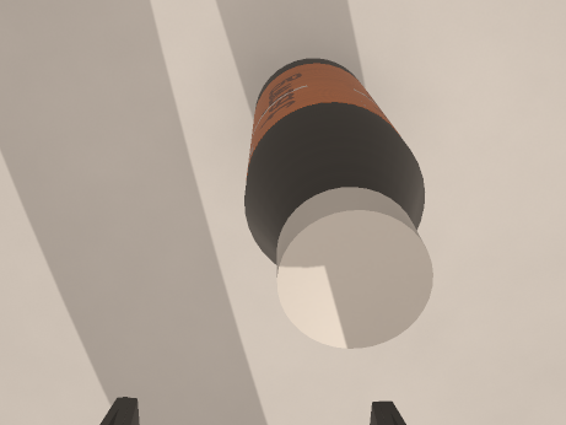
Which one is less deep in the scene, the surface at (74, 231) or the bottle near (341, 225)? The bottle near (341, 225) is closest.
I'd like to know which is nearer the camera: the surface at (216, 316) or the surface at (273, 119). The surface at (273, 119) is closer to the camera.
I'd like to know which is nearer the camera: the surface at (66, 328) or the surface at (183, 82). Closer: the surface at (183, 82)
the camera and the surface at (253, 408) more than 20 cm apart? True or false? True.
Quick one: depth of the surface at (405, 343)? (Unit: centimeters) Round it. About 30 cm.
